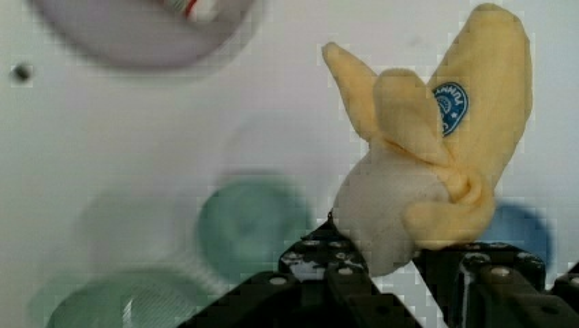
How much distance separates the camera from the spot at [481, 114] in m?
0.15 metres
Tell me how far into the scene the spot at [441, 157] sits, measured from the camera. I need it in m.
0.15 metres
Which is farther away in this picture, the spot at [191, 209] or the spot at [460, 140]?
the spot at [191, 209]
From the camera, how far is the spot at [406, 140] in m?
0.15 metres
Give the depth of the spot at [352, 47] relative to the camera. I need it in m.
0.48 metres
Please compute the straight-line distance between the spot at [191, 209] and the spot at [352, 47]. I need it in m.
0.25 metres
What's the camera's distance to the spot at [189, 224] in m?
0.44 metres
Find the distance between the spot at [481, 114] and the spot at [406, 140]. I need it in m.
0.03 metres
